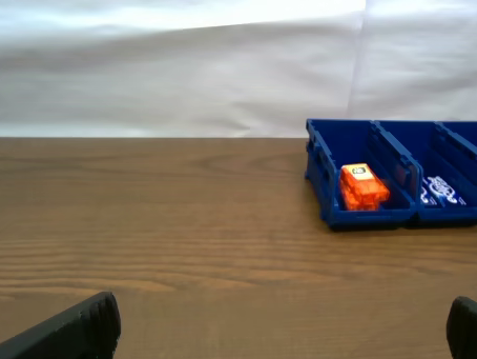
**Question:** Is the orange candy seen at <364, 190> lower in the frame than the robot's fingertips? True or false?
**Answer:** false

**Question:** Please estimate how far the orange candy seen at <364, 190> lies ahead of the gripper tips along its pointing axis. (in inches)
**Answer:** 11.5 in

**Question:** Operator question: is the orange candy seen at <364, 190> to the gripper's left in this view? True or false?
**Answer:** false

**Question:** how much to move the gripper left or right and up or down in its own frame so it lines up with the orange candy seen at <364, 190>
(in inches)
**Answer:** right: 3.3 in, then down: 4.1 in

